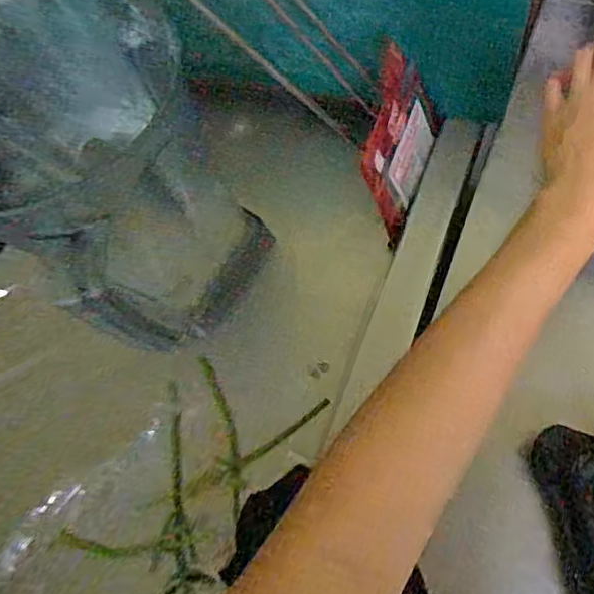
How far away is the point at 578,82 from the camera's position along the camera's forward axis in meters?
0.309

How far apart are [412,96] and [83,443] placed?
1.313 ft

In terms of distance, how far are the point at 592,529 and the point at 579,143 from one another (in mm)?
242

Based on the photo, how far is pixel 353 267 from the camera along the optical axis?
61.5 centimetres

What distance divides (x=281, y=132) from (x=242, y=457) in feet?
0.842

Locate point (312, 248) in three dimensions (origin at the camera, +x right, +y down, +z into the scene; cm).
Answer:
(1.8, -5.1, 58.1)

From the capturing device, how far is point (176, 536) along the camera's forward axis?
50.4cm

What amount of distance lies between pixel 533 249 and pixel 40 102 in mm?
344

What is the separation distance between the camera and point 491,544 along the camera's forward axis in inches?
16.97

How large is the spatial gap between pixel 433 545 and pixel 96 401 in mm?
309

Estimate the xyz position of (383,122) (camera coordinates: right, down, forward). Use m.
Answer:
(0.064, -0.132, 0.435)

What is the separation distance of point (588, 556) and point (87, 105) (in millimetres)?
448

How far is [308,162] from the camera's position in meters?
0.547

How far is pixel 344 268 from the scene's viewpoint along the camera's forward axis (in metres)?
0.610

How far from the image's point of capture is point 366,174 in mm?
435

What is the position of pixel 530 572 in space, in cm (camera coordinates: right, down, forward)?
(15.7, 17.3, 42.4)

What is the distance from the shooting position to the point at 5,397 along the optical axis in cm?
55.6

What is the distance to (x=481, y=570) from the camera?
0.430 m
